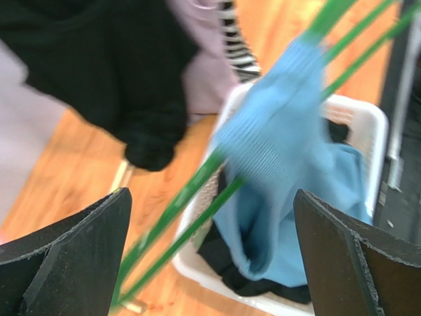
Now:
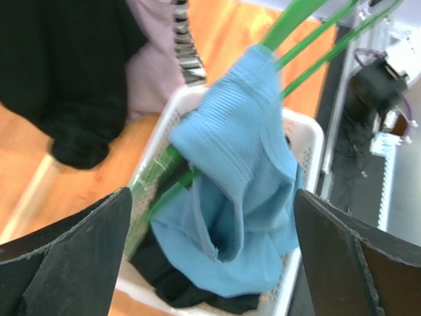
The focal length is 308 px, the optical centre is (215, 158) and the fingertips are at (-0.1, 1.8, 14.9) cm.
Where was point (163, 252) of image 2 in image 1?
[226, 244]
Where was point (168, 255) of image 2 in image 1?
[231, 247]
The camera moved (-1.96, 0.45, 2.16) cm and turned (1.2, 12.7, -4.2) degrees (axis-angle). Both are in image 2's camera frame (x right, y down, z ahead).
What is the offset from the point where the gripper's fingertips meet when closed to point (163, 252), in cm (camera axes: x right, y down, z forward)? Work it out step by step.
Match in image 1: (226, 244)
Lens distortion: small, but the point shifts too little to triangulate reliably
Estimated depth ~ 38.9 cm
Right of the camera = (x - centre x) * depth / focal length = (163 - 215) * 38.9 / 308 = -6.6 cm
Down from the camera = (y - centre y) * depth / focal length = (252 - 158) * 38.9 / 308 = 11.9 cm
From the fingertips = (right, down, depth) - fingertips = (-6.6, 11.9, 38.9) - (-0.1, 1.8, 14.9) = (-6.5, 10.1, 24.0) cm
Between the fingers? no
